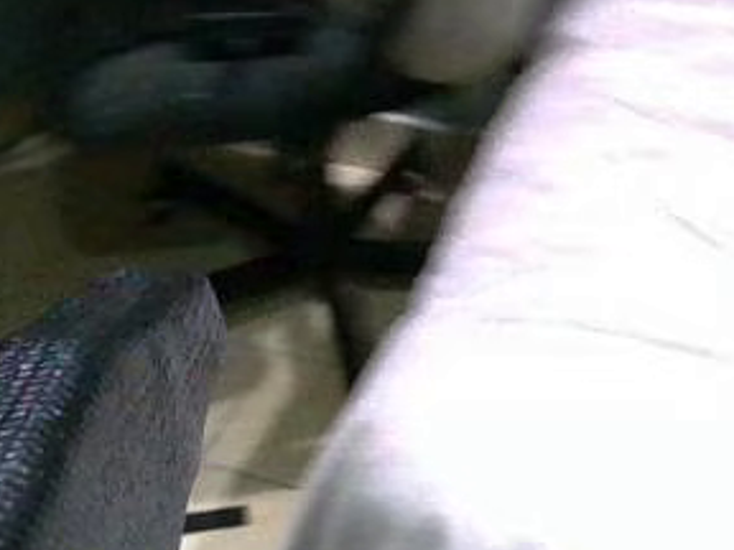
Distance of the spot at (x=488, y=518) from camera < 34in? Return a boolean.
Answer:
true
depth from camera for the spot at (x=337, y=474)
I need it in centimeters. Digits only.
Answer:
45.7
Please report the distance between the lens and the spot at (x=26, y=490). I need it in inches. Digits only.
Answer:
2.6
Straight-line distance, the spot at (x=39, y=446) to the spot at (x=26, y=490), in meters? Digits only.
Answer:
0.004
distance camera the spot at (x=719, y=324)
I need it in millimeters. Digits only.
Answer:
481
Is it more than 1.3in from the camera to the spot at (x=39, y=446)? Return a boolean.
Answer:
true
